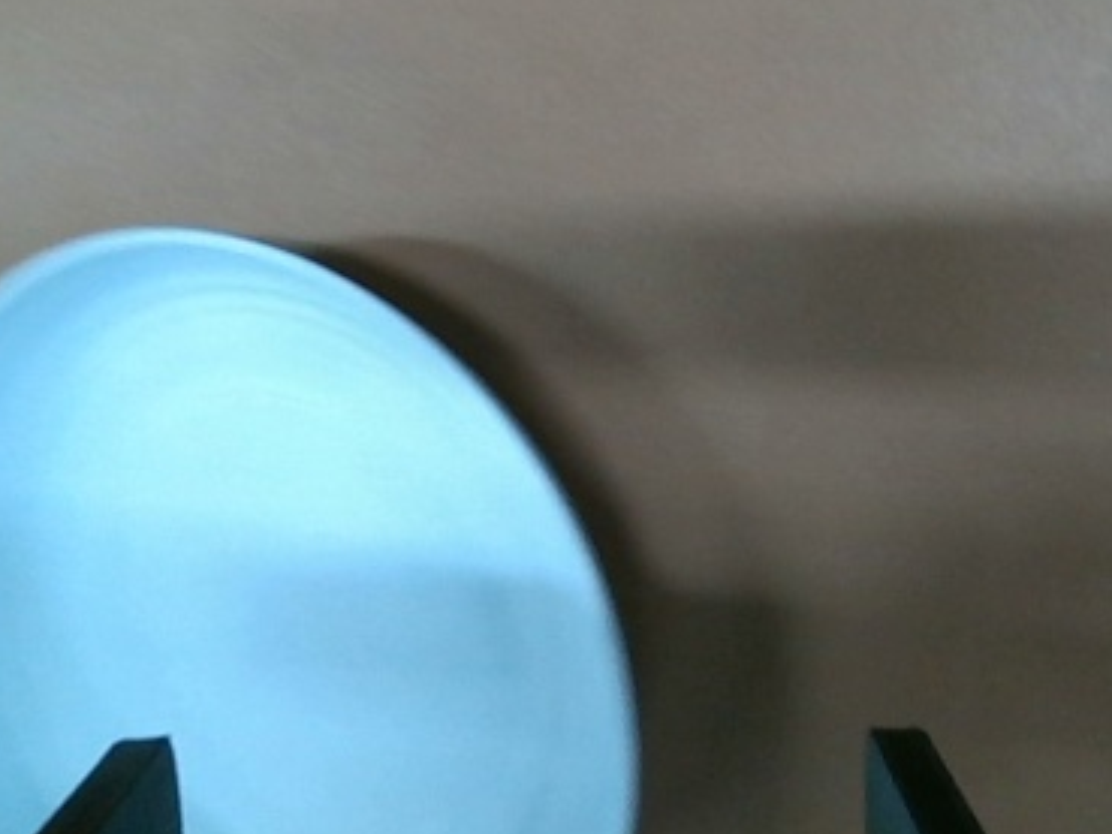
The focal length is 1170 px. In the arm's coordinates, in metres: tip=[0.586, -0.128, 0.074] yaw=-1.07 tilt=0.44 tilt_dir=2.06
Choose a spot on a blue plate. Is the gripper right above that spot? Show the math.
Blue plate: pixel (260, 627)
Spot straight below the gripper: (715, 581)
Gap right in the image ≈ -0.110 m
Gap up in the image ≈ -0.022 m
Image right, in the arm's axes = (cos(yaw), sin(yaw)) = (cos(-1.07), sin(-1.07)) = (0.480, -0.877)
Image up, in the arm's axes = (-sin(yaw), cos(yaw)) = (0.877, 0.480)
Move = gap right * image right + gap up * image up = -0.110 * (0.480, -0.877) + (-0.022) * (0.877, 0.480) = (-0.072, 0.086) m
New position = tip + move = (0.586, -0.128) + (-0.072, 0.086) = (0.514, -0.042) m
Distance to move = sqrt((-0.072)^2 + 0.086^2) = 0.112 m
Lined up (within 0.02 m)? 0.112 >= 0.02, so no
